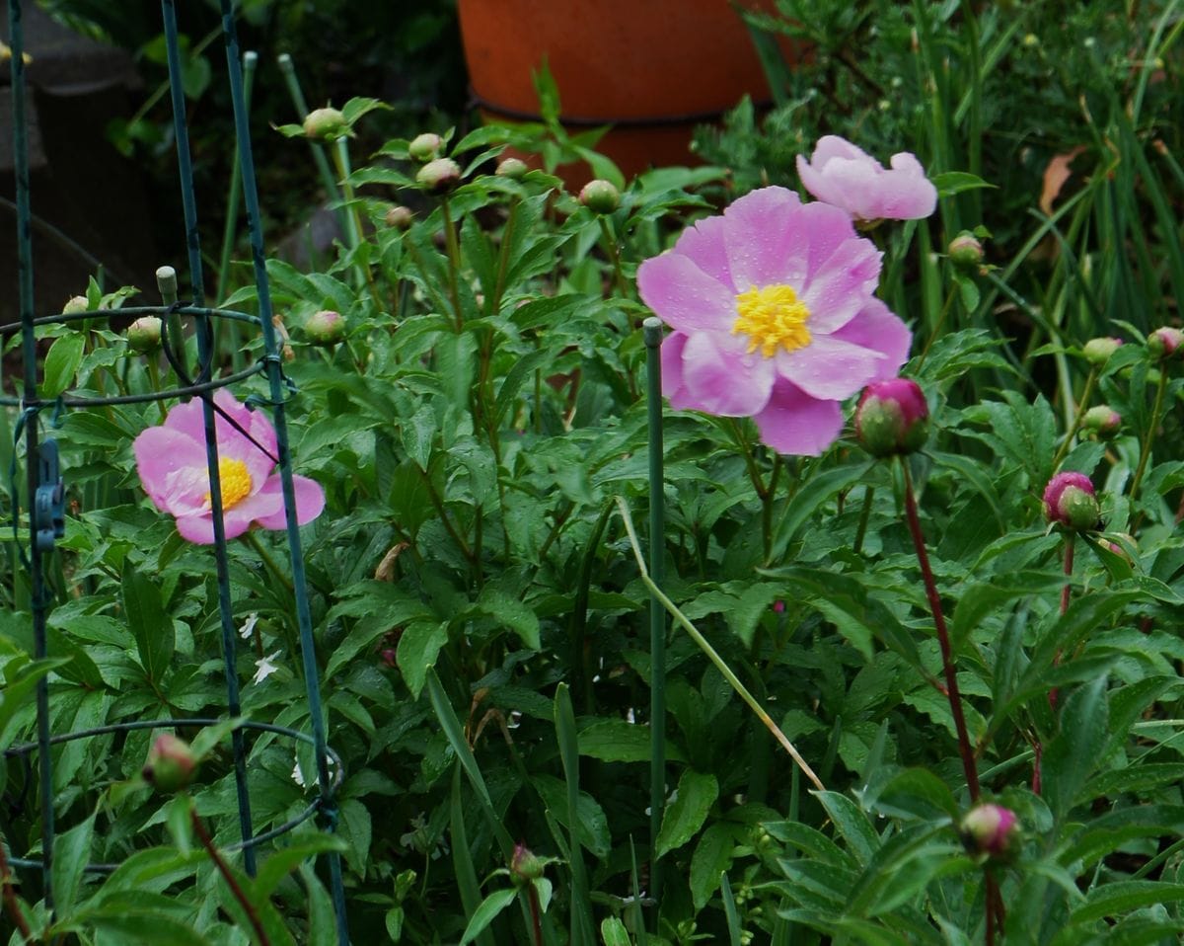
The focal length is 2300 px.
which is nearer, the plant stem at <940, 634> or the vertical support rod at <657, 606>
The plant stem.
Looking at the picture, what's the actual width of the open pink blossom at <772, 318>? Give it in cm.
About 13.5 cm.
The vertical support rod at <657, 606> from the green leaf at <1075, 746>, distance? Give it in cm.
About 26.1 cm.
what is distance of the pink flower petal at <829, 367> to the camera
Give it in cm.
About 120.8 cm.
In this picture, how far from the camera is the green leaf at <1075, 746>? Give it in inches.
About 43.5 in.
